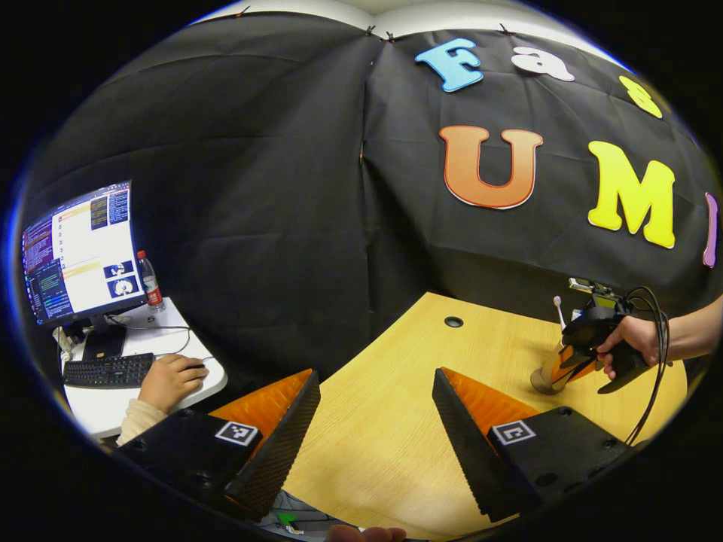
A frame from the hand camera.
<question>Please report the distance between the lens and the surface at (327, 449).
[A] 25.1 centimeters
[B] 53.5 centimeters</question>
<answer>[A] 25.1 centimeters</answer>
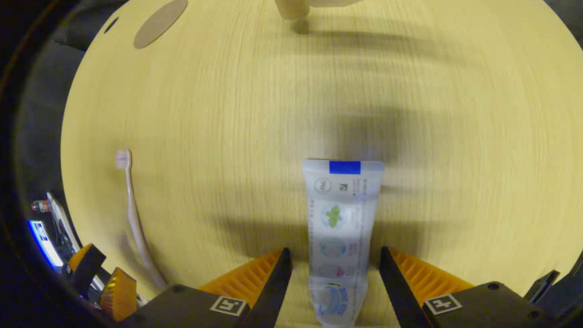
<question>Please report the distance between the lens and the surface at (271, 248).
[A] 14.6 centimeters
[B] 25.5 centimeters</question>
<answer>[A] 14.6 centimeters</answer>
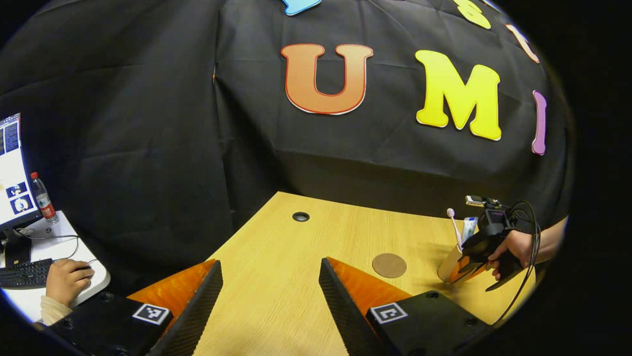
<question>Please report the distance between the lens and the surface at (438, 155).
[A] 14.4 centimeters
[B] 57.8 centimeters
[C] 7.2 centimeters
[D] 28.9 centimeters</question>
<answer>[B] 57.8 centimeters</answer>
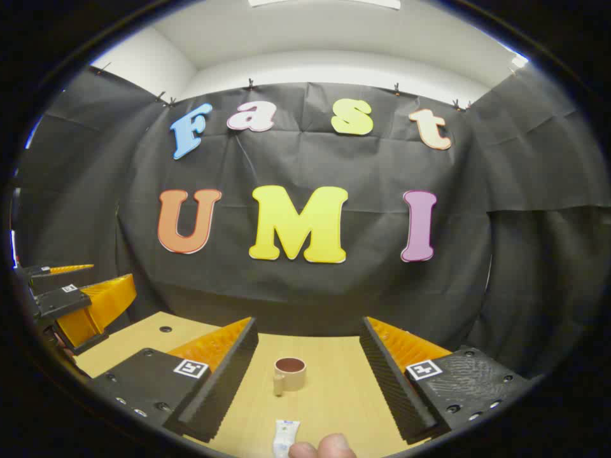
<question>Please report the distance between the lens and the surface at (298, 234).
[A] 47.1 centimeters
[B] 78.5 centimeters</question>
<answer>[B] 78.5 centimeters</answer>
